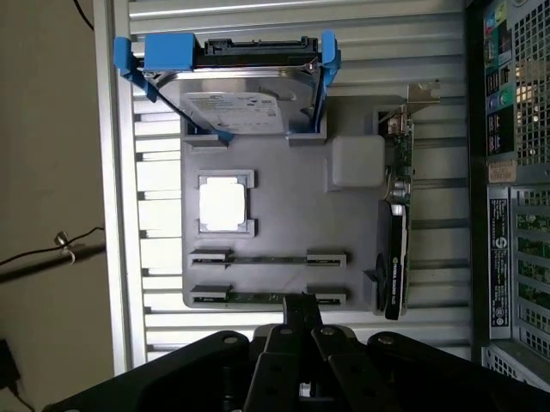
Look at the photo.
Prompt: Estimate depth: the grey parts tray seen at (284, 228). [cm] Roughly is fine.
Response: 33 centimetres

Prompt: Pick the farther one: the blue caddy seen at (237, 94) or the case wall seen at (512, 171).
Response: The case wall

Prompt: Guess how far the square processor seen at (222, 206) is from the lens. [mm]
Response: 318 millimetres

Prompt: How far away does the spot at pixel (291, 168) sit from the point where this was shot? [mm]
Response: 326 millimetres

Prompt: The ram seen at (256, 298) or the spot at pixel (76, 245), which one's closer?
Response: The ram seen at (256, 298)

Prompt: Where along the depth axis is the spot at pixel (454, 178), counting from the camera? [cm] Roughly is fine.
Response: 32 centimetres

